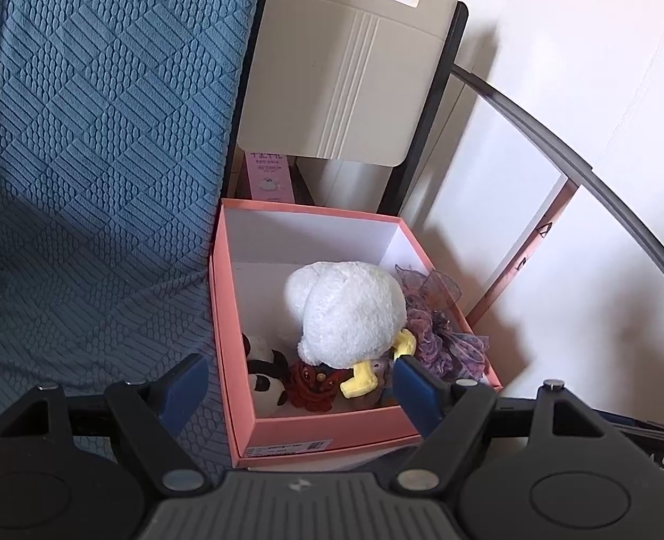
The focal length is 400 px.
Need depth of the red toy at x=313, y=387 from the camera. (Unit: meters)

0.431 m, roughly.

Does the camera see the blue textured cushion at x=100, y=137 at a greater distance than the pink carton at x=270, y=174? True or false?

false

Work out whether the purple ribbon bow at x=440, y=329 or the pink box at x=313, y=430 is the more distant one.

It would be the purple ribbon bow.

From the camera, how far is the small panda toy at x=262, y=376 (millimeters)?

Depth: 421 mm.

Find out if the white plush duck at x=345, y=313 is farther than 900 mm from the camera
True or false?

false

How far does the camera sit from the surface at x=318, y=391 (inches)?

It's roughly 16.9 in from the lens.

